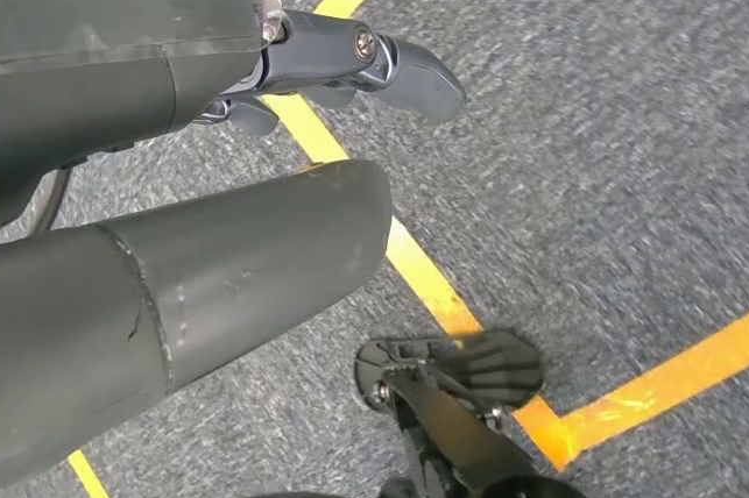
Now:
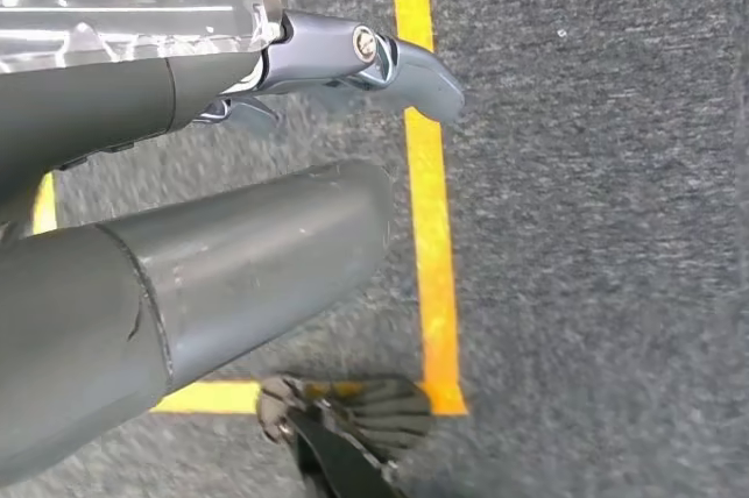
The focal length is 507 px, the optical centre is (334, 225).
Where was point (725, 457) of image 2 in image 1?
out of view
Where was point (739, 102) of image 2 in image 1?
out of view
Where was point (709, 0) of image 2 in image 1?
out of view
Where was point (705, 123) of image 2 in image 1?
out of view
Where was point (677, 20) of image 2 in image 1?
out of view
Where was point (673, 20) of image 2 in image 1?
out of view
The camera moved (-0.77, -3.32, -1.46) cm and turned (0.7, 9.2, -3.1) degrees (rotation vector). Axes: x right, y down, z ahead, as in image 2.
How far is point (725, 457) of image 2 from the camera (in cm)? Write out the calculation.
Same point in image 1: out of view, so can't triangulate
Depth ≈ 36.4 cm
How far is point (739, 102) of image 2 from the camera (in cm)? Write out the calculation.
Same point in image 1: out of view, so can't triangulate
Depth ≈ 35.4 cm
